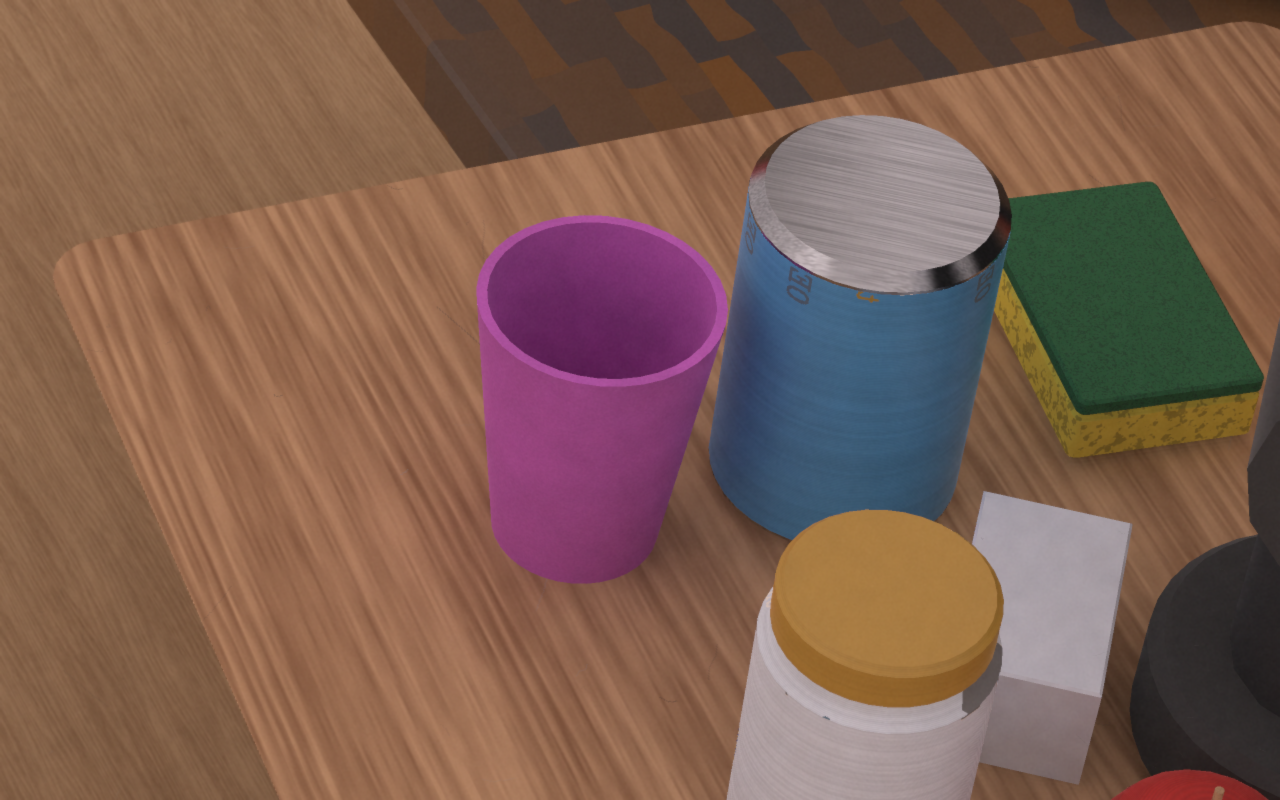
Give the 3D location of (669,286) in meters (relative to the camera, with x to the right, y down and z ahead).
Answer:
(0.008, -0.032, 1.148)

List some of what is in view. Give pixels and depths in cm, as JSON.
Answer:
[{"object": "cup", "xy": [583, 434], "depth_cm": 111.3}, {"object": "jar", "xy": [871, 665], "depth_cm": 100.5}]

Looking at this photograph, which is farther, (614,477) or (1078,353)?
(1078,353)

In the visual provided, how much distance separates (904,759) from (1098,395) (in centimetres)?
21.7

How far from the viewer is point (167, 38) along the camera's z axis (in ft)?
8.946

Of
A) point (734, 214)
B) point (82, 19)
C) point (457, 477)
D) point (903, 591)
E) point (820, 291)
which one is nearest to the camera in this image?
point (903, 591)

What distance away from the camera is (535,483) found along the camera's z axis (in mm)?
1135

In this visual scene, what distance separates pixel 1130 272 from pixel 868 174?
0.143 meters

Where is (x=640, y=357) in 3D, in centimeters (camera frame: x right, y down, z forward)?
(0.0, -1.2, 116.7)

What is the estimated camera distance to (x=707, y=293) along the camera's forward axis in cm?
113.3

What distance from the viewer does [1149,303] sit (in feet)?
4.064

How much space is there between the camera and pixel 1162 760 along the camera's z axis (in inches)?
44.07

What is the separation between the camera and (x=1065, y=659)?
1110 millimetres

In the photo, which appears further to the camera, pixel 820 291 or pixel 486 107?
pixel 486 107

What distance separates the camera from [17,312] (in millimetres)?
2522

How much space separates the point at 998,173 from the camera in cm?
131.5

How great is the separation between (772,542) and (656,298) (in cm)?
8.4

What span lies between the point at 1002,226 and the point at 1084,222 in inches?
5.46
